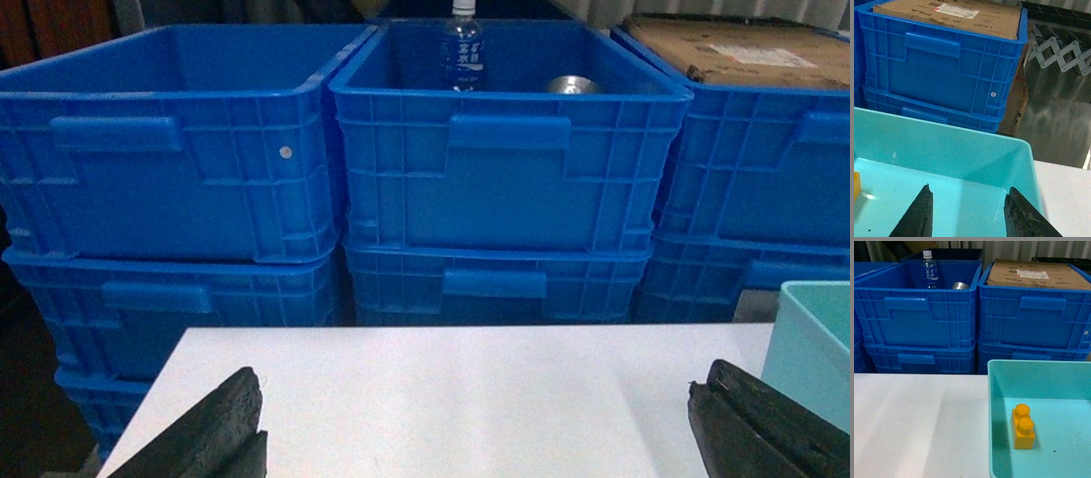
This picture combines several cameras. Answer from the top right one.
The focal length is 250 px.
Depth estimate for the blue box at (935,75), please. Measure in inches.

about 19.6 in

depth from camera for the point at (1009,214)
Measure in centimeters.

about 9.3 cm

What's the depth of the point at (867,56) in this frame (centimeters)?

about 50.3 cm

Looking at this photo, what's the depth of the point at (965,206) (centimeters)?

about 37.8 cm

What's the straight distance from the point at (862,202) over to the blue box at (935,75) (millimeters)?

about 273 mm

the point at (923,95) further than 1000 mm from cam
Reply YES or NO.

NO

